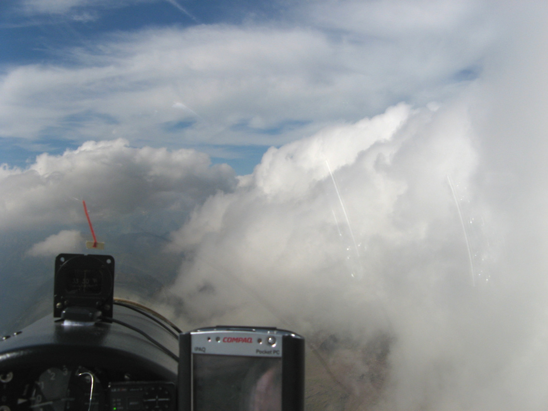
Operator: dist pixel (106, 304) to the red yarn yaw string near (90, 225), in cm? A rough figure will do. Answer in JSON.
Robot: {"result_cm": 11}
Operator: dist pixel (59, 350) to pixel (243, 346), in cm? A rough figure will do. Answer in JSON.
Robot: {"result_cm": 22}
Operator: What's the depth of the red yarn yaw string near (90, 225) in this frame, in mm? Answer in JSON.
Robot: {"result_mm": 659}
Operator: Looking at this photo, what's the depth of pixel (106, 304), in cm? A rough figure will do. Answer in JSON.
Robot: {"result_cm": 67}
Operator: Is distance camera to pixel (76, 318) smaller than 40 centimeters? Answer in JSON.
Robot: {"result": false}
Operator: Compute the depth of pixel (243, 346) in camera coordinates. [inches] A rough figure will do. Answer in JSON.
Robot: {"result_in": 21}
